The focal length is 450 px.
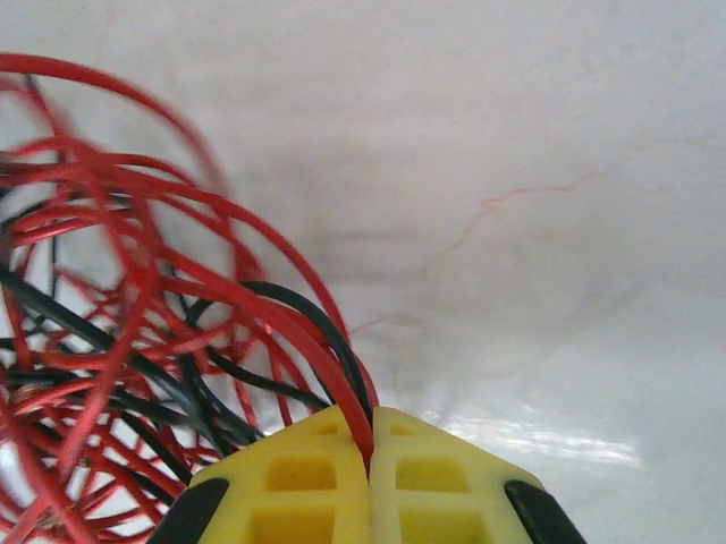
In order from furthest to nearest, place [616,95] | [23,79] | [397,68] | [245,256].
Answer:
[23,79] → [245,256] → [397,68] → [616,95]

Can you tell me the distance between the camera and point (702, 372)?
11.3cm

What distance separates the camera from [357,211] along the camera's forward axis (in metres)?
0.144

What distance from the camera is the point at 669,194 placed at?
0.110 meters

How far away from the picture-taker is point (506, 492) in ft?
0.201

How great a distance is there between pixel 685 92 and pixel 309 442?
116 mm

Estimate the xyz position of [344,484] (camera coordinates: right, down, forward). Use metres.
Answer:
(-0.002, 0.030, 0.063)

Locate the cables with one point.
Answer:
(125, 339)

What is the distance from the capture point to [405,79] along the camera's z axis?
0.131 m

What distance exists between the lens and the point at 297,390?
14.2cm

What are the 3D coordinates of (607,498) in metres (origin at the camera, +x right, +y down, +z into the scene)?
(0.071, 0.065, 0.126)

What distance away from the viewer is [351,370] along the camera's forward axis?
93 mm

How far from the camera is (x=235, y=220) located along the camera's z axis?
0.160m

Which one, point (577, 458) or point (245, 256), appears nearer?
point (577, 458)

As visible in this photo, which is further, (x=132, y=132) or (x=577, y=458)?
(x=132, y=132)

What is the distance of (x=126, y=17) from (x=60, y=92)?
0.160 ft

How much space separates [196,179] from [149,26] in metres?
0.060
